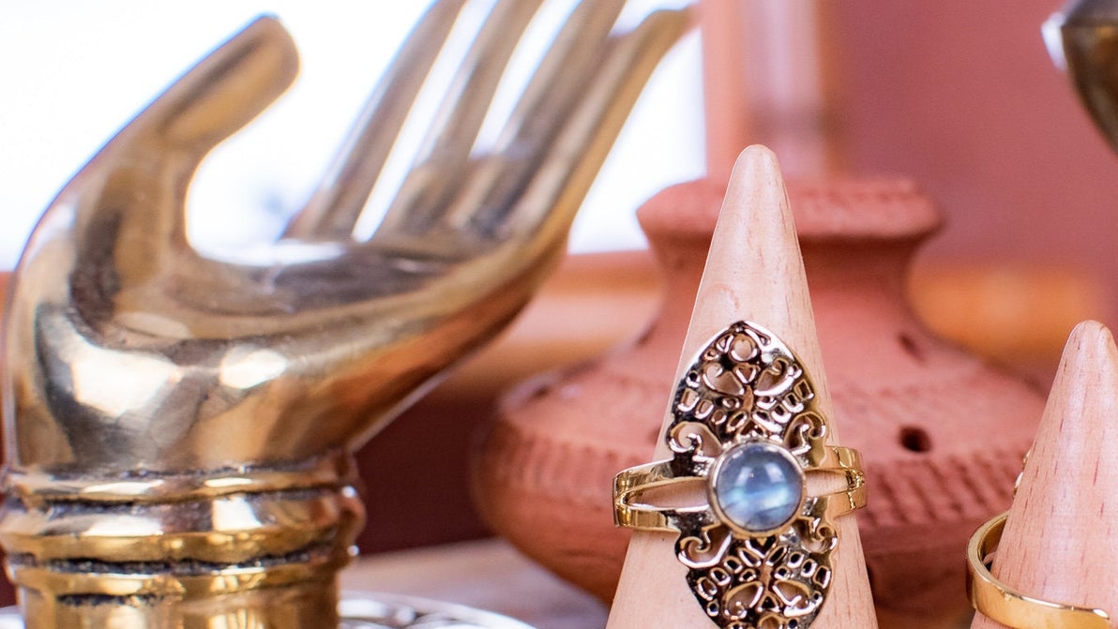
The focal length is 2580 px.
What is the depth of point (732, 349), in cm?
24.3
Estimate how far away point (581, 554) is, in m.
0.288
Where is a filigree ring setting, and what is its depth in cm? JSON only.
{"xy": [747, 489], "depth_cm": 24.0}
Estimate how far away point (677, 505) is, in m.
0.247
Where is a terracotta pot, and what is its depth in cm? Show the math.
Pixel: (873, 383)
Endpoints: (489, 429), (1030, 389)
Size in the image = √((1030 - 489)² + (429 - 389)²) = 542 px
True size ≈ 6.1 cm
Distance = focal length × true size / size in the image = 2580 × 6.1 / 542 = 29.0 cm
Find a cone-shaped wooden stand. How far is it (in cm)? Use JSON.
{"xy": [666, 628], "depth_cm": 24.6}
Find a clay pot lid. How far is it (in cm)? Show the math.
Pixel: (808, 210)
Endpoints: (639, 210), (943, 217)
Size in the image = √((943 - 639)² + (217 - 210)²) = 304 px
True size ≈ 3.4 cm
Distance = focal length × true size / size in the image = 2580 × 3.4 / 304 = 28.9 cm
